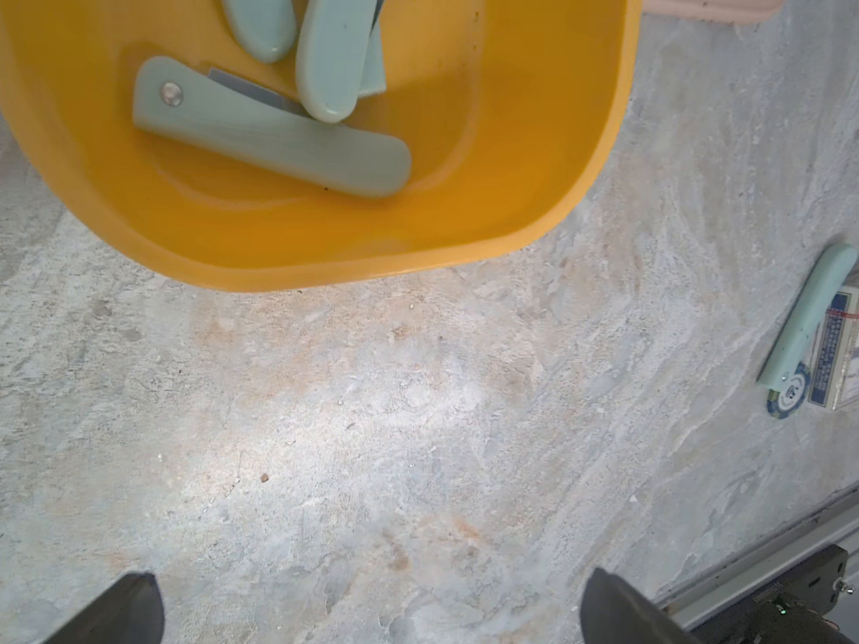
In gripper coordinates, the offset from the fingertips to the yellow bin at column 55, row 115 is 7 centimetres left, 8 centimetres up and 4 centimetres forward.
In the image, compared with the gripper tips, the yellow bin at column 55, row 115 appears higher.
